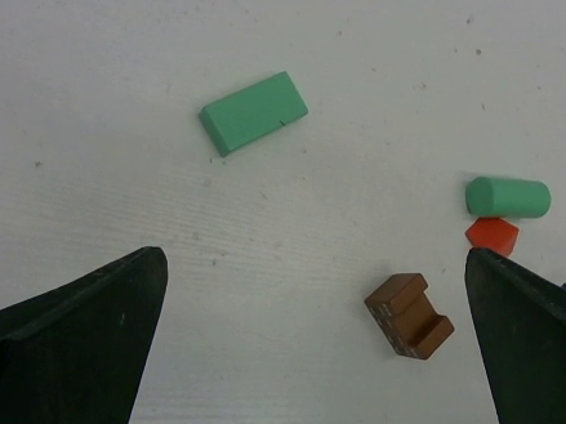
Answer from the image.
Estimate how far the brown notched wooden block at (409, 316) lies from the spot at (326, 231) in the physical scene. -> Measured in 3D, the distance from the spot at (326, 231) to the brown notched wooden block at (409, 316) is 7.3 cm.
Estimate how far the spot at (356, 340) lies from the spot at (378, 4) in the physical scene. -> Measured in 3D, the distance from the spot at (378, 4) to the spot at (356, 340) is 24.0 cm.
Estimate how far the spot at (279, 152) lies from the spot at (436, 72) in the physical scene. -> Measured in 3D, the distance from the spot at (436, 72) to the spot at (279, 152) is 15.0 cm.
